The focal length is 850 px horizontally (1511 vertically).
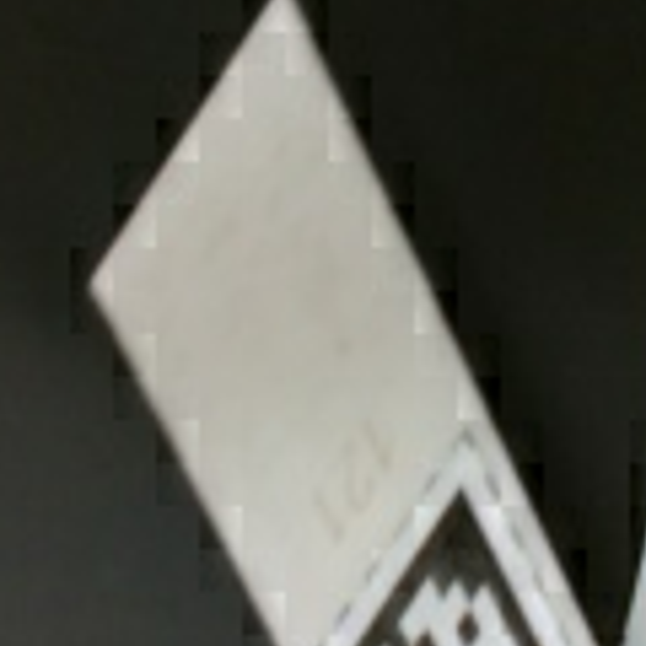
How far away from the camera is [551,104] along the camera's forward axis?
0.135 metres

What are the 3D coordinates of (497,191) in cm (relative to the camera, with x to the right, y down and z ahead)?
(2.7, -1.1, 13.4)

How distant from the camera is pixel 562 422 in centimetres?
13.8

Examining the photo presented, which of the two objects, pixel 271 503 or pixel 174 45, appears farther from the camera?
pixel 174 45

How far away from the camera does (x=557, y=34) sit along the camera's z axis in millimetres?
134

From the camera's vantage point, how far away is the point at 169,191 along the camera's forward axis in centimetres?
9.9

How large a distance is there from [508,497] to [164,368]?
4.3cm

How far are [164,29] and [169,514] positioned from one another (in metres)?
0.042

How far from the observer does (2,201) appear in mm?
126

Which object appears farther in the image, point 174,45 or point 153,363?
point 174,45

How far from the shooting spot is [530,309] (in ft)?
0.446

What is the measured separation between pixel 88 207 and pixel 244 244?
38mm

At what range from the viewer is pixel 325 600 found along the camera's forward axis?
0.104 meters

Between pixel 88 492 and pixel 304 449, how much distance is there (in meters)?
0.044

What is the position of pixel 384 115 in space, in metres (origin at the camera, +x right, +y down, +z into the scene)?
(0.009, -0.018, 0.132)

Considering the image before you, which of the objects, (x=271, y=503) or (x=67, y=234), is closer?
(x=271, y=503)

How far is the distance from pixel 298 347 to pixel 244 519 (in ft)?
0.044

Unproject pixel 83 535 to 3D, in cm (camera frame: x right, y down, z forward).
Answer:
(-3.7, 1.9, 13.0)

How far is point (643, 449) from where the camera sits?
139 millimetres

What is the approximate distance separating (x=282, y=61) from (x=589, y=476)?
0.069 m

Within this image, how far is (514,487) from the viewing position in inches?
4.18
